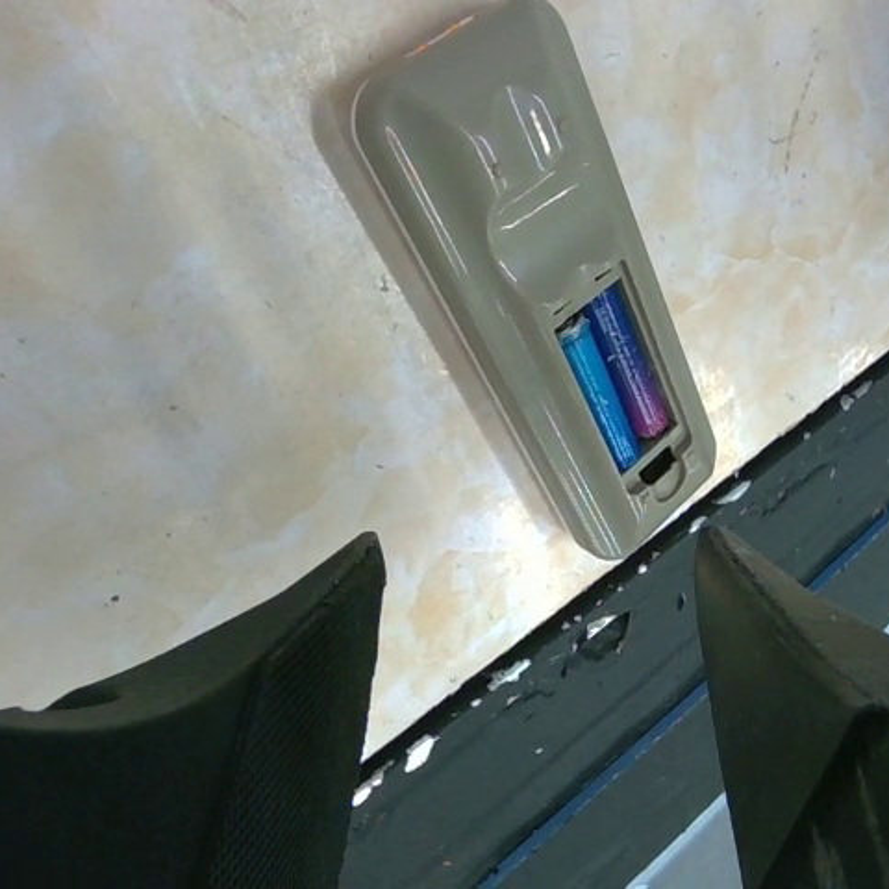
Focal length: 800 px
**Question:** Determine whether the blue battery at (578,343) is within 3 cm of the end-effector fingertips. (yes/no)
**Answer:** no

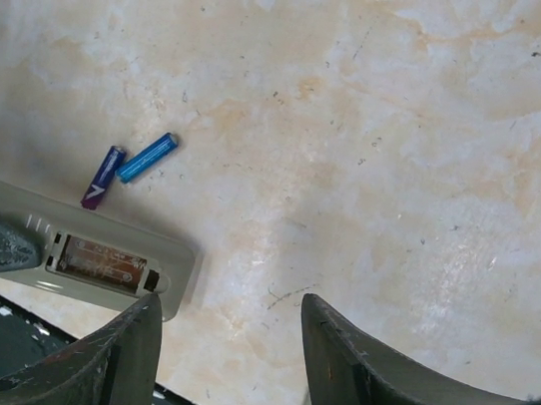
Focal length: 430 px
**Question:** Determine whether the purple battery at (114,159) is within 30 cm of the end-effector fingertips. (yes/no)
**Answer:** yes

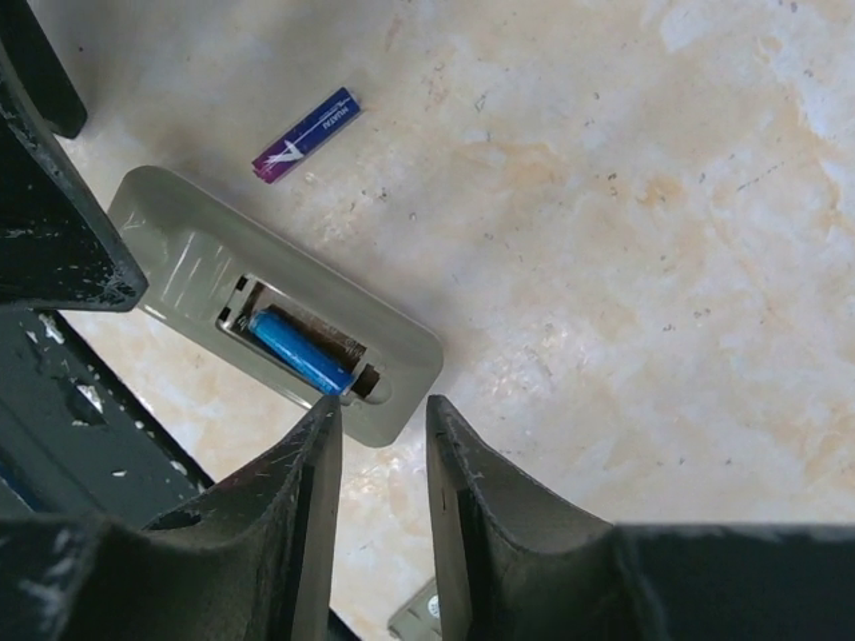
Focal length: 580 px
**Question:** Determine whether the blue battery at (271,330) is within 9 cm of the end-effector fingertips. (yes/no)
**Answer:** yes

